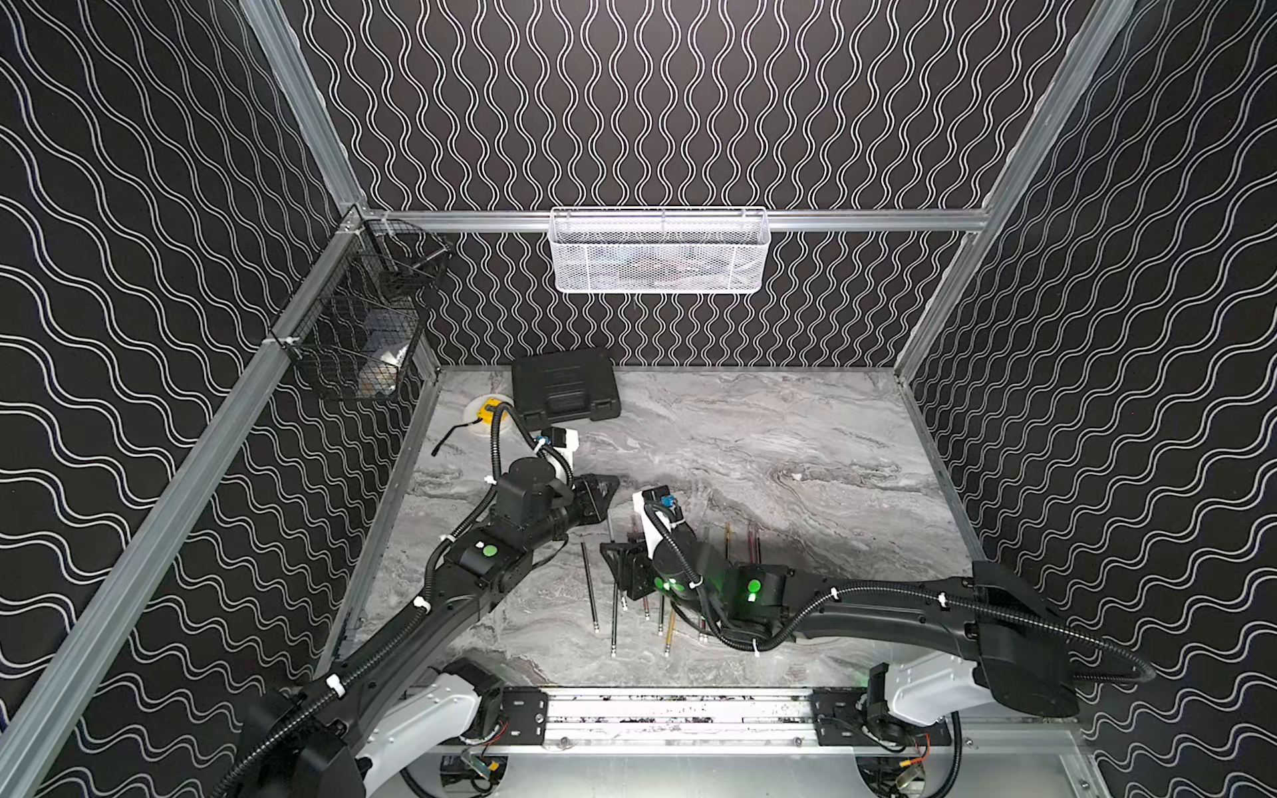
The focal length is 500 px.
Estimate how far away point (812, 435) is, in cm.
111.0
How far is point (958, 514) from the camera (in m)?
1.041
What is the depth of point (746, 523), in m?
0.972
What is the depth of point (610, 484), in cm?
77.8
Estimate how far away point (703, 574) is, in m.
0.538
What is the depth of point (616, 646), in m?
0.826
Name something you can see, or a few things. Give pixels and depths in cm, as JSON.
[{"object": "dark grey pencil", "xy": [588, 582], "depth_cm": 89.1}, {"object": "black plastic tool case", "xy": [576, 384], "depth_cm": 114.1}]
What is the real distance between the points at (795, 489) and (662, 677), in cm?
45.2
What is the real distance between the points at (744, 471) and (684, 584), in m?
0.534
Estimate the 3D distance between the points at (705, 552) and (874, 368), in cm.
93.2
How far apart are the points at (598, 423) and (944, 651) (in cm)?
78.6
